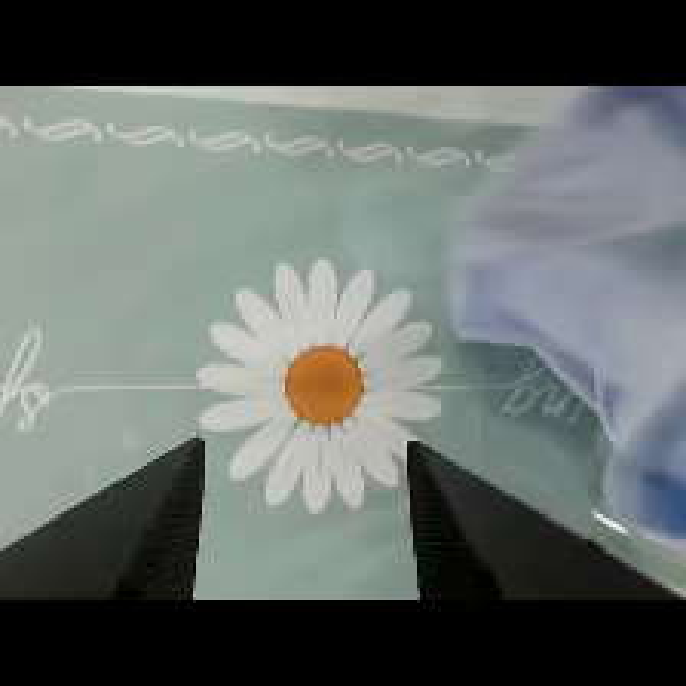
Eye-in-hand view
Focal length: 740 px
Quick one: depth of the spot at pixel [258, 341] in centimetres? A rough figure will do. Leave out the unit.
34
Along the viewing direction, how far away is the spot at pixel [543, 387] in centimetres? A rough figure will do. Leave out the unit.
37
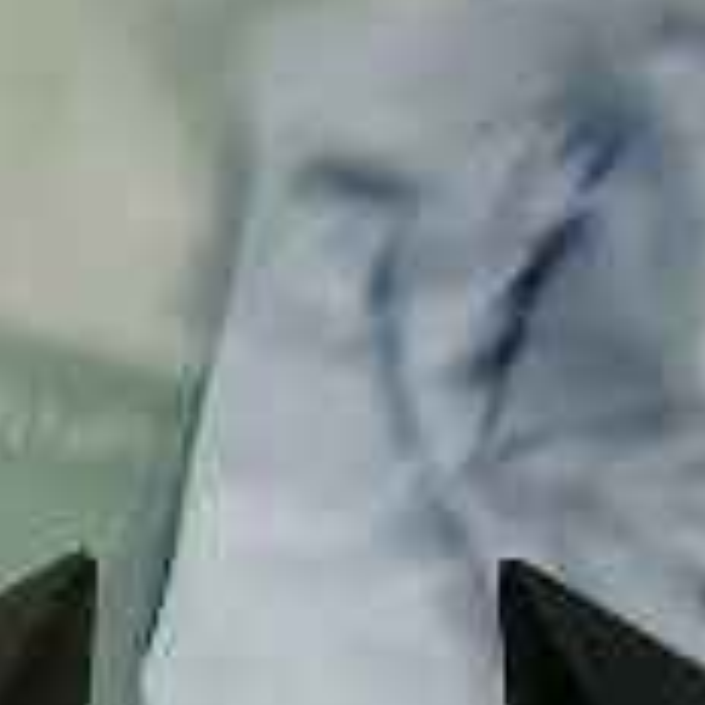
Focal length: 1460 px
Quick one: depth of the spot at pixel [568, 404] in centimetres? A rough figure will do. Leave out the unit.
40
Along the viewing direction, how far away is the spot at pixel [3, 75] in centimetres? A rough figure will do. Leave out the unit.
26
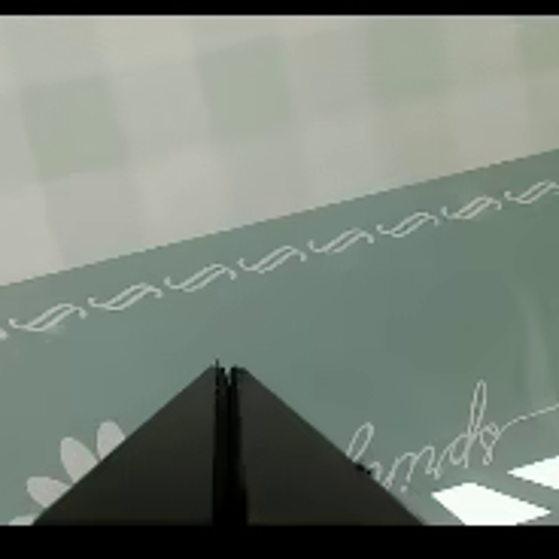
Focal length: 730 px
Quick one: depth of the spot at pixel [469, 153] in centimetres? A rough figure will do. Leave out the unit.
36
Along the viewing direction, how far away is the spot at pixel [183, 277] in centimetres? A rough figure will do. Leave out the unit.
33
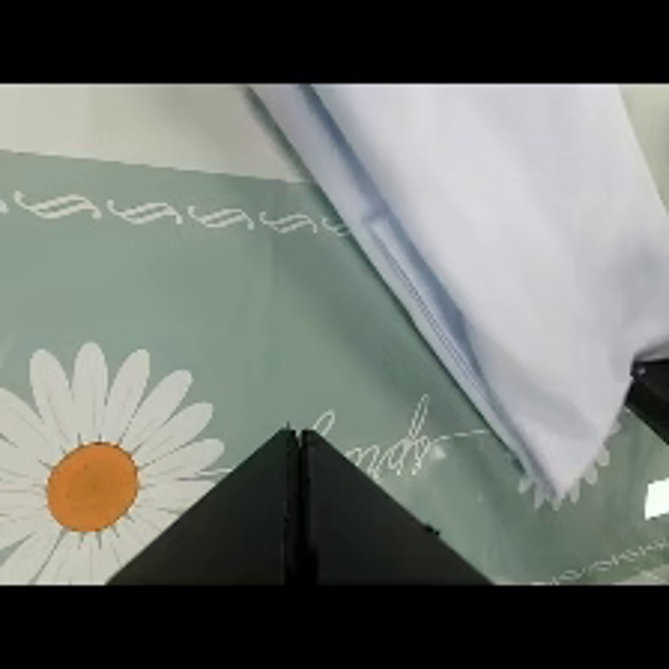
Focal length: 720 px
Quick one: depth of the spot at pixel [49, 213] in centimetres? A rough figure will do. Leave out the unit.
27
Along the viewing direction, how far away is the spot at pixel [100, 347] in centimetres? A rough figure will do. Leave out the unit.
29
